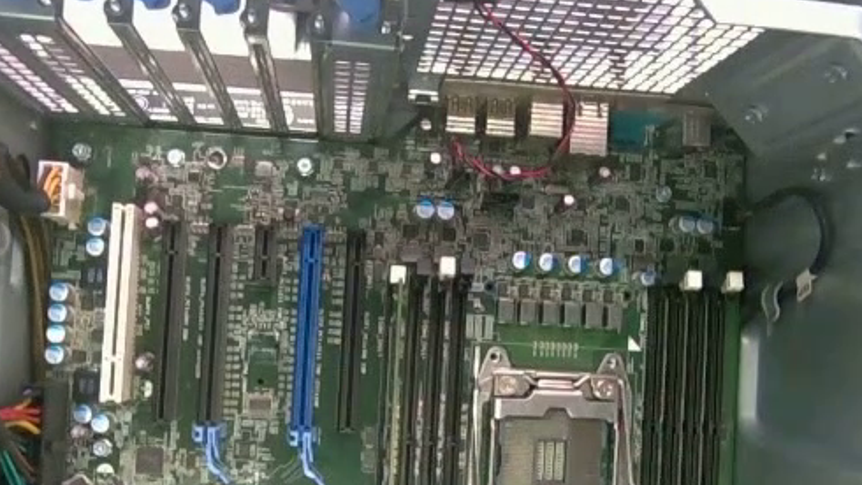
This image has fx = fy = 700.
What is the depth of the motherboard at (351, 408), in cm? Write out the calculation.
Real span ~ 30.4 cm
Opposite edges: (72, 415), (733, 400)
Span in pixels = sqrt((733 - 72)**2 + (415 - 400)**2) = 661 px
Distance from the camera = focal length * real span / span in pixels = 700 * 30.4 / 661 = 32.2 cm
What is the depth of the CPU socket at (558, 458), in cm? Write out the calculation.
Real span ~ 7.7 cm
Opposite edges: (468, 458), (630, 458)
Span in pixels = 630 - 468 = 162 px
Distance from the camera = focal length * real span / span in pixels = 700 * 7.7 / 162 = 33.3 cm
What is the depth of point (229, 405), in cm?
31.3
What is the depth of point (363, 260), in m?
0.314
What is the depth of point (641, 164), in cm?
33.1
